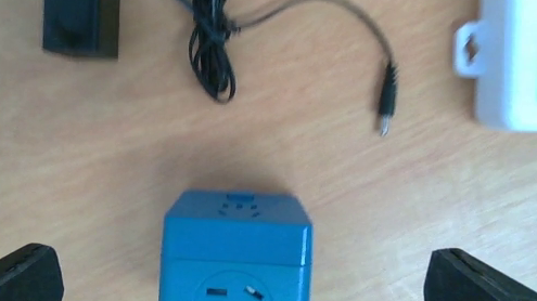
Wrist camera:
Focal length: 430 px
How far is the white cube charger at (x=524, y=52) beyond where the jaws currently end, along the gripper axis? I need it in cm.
11.3 cm or so.
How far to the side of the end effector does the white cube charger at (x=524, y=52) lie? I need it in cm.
12.4 cm right or so.
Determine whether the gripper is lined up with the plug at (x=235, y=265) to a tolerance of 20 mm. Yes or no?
no
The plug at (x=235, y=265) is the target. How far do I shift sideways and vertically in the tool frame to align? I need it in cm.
Move the gripper 0.3 cm left and 4.9 cm down.
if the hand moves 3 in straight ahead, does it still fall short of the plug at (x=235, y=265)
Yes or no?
no
